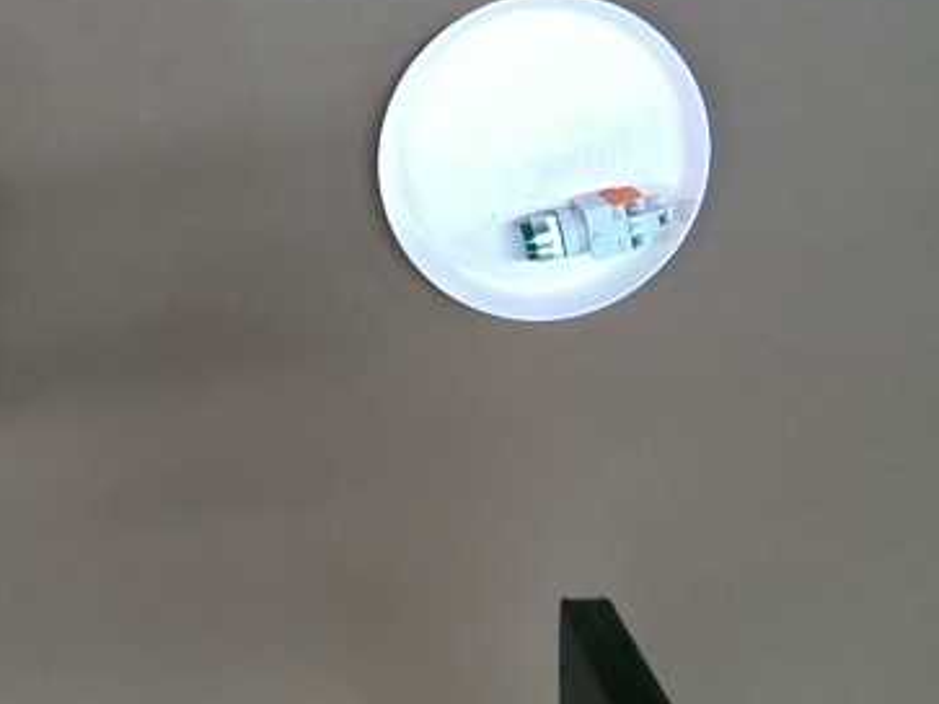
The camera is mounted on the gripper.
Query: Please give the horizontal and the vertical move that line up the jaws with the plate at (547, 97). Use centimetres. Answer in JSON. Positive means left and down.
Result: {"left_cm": -13.6, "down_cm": -10.1}
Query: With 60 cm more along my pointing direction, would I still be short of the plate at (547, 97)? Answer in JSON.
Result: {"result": false}
